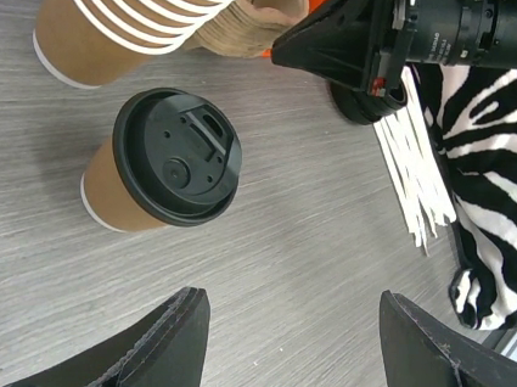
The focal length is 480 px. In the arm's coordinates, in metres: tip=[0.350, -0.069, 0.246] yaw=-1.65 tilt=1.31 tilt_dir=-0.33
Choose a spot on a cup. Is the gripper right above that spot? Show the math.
Cup: pixel (168, 167)
Spot straight below the gripper: (45, 352)
Error right in the picture ≈ 0.020 m
Error up in the picture ≈ 0.103 m
Picture right, in the arm's axes = (cos(yaw), sin(yaw)) = (cos(-1.65), sin(-1.65)) = (-0.079, -0.997)
Picture up, in the arm's axes = (-sin(yaw), cos(yaw)) = (0.997, -0.079)
Move = error right * picture right + error up * picture up = 0.020 * (-0.079, -0.997) + 0.103 * (0.997, -0.079) = (0.101, -0.028) m
Target = tip + move = (0.350, -0.069) + (0.101, -0.028) = (0.451, -0.097) m
Length of the move = sqrt(0.101^2 + (-0.028)^2) = 0.105 m
Lined up (within 0.02 m)? 0.105 >= 0.02, so no
